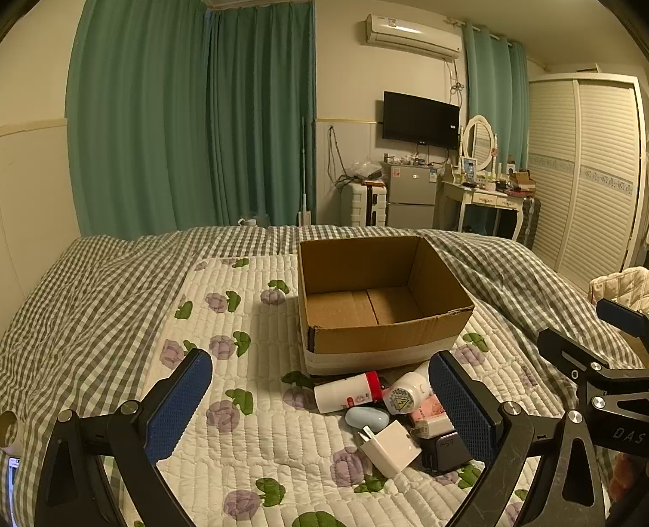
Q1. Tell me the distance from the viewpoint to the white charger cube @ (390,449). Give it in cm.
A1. 21.3 centimeters

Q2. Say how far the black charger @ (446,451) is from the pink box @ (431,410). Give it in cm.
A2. 6.7 centimeters

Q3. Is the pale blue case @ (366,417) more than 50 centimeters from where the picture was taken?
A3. nope

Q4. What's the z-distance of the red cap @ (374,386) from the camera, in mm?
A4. 270 millimeters

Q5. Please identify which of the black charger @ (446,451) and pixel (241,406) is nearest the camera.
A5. the black charger @ (446,451)

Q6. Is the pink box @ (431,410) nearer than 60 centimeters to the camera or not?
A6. yep

